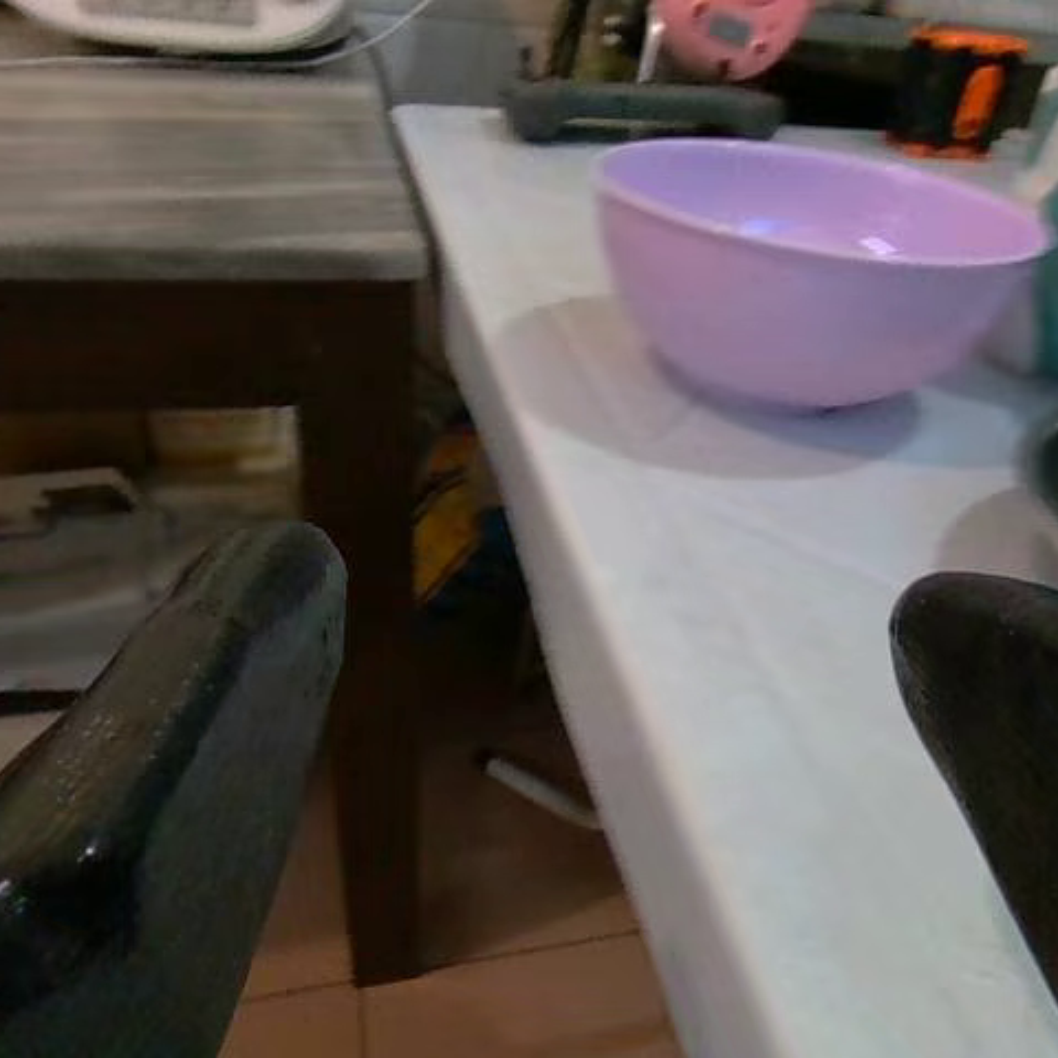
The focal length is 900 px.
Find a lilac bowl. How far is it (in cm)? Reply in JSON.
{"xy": [801, 276], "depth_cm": 23.1}
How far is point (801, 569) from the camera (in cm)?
22.3
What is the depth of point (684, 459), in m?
0.262
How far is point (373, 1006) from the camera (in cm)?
81.8
